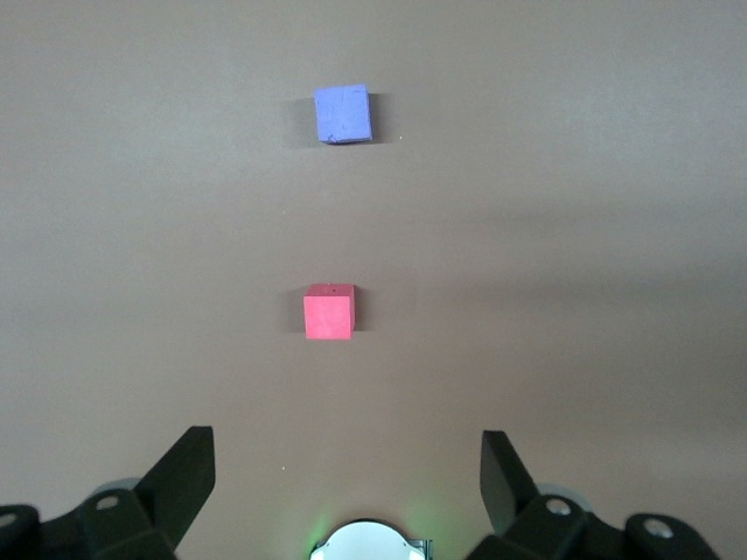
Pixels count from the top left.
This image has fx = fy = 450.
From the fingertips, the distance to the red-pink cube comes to 43 centimetres.
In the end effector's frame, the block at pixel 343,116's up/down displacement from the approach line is 23 centimetres up.
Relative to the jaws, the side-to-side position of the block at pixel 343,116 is 3 centimetres to the left.
